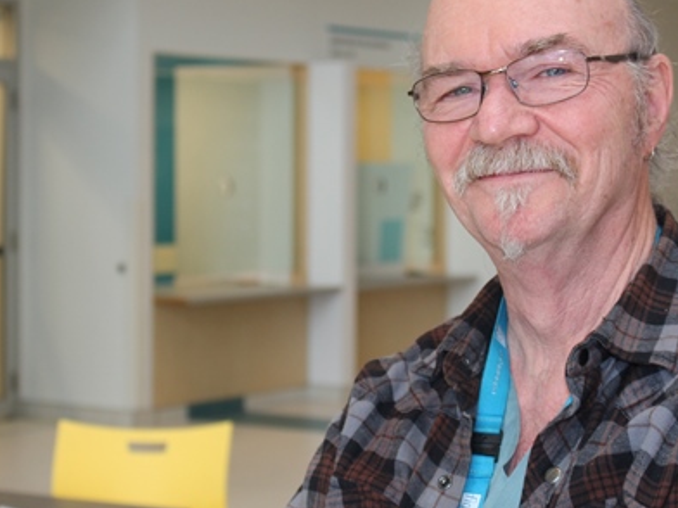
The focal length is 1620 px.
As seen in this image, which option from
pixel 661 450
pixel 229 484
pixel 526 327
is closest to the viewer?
pixel 661 450

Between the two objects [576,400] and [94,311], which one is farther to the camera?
[94,311]

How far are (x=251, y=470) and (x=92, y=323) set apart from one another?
7.35 ft

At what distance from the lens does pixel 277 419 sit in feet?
36.7

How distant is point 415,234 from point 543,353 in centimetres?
1178

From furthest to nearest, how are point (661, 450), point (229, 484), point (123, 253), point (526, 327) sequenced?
point (123, 253) > point (229, 484) > point (526, 327) > point (661, 450)

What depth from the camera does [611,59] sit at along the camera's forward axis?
56.8 inches

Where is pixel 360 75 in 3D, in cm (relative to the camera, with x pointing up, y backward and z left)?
(138, -1250, -17)

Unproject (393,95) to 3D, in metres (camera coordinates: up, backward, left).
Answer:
(1.26, -12.86, -0.43)

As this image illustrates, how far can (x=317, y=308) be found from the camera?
12265mm

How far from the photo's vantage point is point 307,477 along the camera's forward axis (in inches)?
61.6

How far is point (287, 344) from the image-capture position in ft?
39.9

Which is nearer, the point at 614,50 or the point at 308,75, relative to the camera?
the point at 614,50

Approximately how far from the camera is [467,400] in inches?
59.8

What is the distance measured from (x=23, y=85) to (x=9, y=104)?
0.55 ft

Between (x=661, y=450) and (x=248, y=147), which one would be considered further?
(x=248, y=147)

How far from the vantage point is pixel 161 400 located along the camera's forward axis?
428 inches

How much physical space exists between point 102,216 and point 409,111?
315 centimetres

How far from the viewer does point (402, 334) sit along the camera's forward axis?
526 inches

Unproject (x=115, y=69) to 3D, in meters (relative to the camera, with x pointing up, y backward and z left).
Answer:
(1.20, -10.51, 1.46)

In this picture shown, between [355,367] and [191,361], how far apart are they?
187 centimetres

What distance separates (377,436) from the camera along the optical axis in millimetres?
1550

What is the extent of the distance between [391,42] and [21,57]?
3.22 meters
